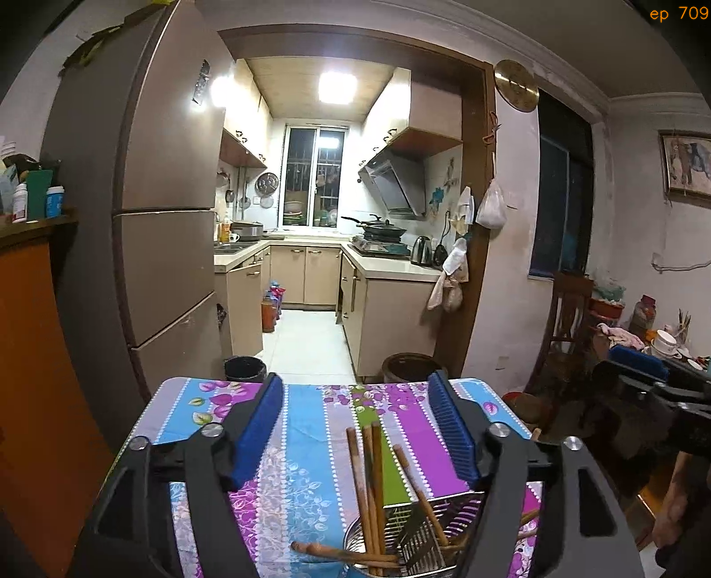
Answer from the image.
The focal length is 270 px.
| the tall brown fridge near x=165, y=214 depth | 0.62 metres |
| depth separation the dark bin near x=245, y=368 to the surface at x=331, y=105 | 0.90 metres |
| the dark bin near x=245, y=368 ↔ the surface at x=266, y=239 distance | 1.82 metres |
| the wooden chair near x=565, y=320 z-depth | 1.49 metres |
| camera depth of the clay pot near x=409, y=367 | 1.67 metres |
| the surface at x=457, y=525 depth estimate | 0.21 metres |
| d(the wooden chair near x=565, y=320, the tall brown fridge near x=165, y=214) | 2.23 metres |
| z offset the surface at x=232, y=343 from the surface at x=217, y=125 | 0.80 metres |
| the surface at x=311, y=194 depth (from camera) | 3.26 metres |
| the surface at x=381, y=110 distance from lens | 1.91 metres |
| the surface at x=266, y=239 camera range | 2.91 metres |
